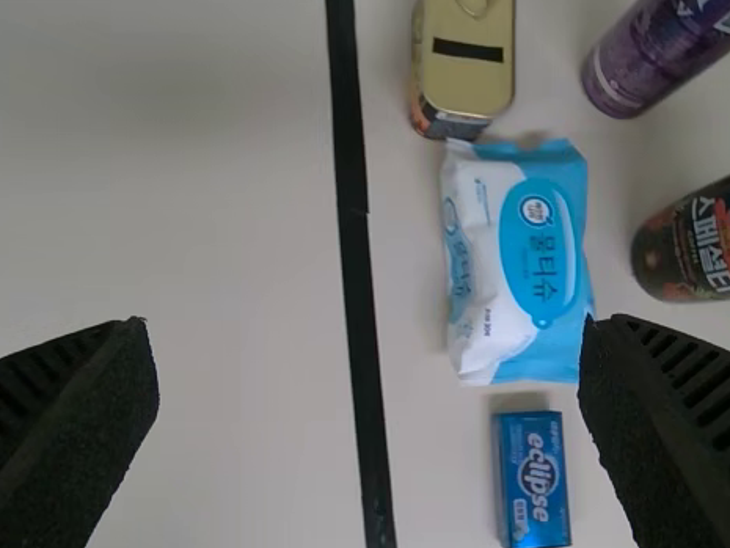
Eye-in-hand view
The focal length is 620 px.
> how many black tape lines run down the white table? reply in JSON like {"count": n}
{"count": 1}
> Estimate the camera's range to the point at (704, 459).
72 mm
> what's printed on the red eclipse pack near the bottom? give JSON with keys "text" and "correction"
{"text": "eclipse", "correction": "the pack is blue, not red"}
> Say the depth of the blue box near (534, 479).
347 mm
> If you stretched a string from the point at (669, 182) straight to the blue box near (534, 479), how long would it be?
227 mm
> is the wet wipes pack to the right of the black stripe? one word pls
Yes
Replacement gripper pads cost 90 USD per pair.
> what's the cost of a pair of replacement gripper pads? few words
90 USD per pair
